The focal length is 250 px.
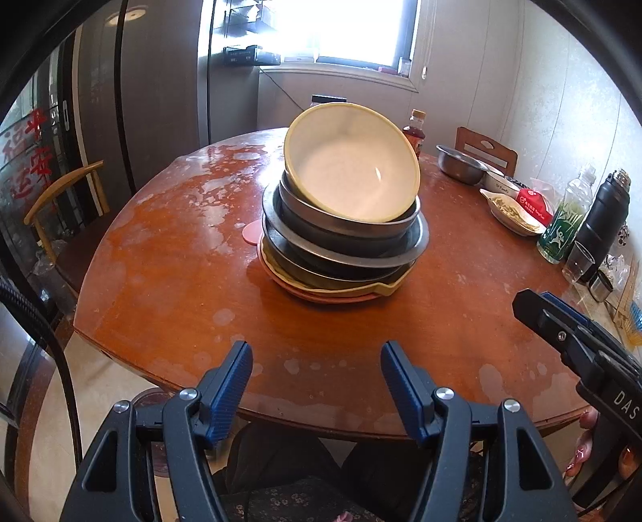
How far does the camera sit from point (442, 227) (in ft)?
1.130

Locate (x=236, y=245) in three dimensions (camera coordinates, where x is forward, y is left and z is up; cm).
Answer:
(25.6, 8.9, 3.7)

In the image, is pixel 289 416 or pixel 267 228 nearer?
pixel 289 416

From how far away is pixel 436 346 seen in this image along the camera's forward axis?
19.3cm

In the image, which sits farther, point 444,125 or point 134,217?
point 444,125

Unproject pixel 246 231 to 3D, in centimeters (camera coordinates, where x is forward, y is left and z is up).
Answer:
(27.6, 8.4, 5.7)

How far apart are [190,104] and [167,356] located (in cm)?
95.0

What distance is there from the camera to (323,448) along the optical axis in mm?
364

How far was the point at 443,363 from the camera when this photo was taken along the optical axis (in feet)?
0.595

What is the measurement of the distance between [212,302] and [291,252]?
84mm

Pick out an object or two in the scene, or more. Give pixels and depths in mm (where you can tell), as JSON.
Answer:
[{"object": "tilted yellow bowl", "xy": [353, 165], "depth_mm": 208}, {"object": "wooden chair", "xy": [59, 186]}, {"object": "black flask", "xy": [602, 217]}, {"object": "yellow dish", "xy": [381, 287], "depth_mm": 174}, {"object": "round wooden table", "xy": [169, 273], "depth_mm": 216}, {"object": "pink plate", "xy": [321, 297], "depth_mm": 180}]

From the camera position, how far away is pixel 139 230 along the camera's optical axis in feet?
0.850

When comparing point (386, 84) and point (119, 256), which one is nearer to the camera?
point (119, 256)

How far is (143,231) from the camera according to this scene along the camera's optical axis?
259 mm

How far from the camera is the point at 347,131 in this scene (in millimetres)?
201

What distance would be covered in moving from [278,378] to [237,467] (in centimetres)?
31.8

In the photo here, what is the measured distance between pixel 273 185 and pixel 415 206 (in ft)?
0.407

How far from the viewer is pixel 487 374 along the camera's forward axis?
17.4 centimetres
